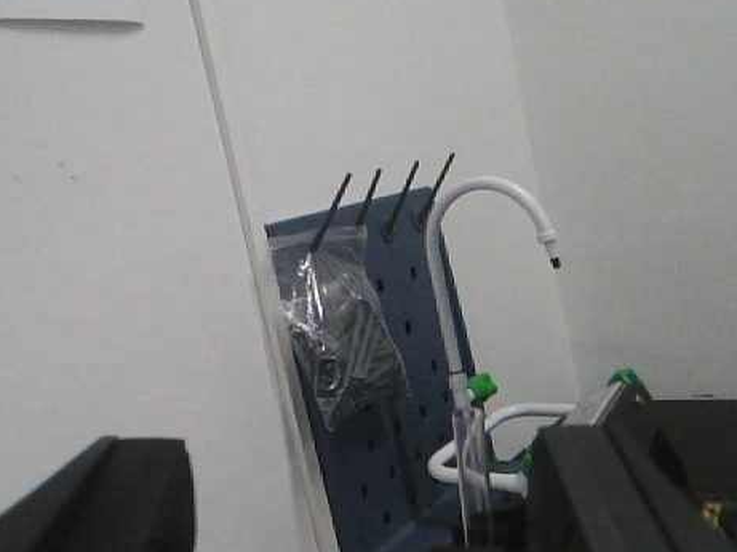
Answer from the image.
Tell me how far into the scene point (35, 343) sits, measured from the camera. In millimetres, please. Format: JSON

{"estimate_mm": 783}

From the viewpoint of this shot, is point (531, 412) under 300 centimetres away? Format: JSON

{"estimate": true}

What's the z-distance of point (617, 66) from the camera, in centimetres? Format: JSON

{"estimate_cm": 150.4}

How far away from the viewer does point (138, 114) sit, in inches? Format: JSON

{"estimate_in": 35.5}

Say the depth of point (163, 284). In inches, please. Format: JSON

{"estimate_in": 35.7}

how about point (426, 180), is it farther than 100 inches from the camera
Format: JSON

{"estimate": false}

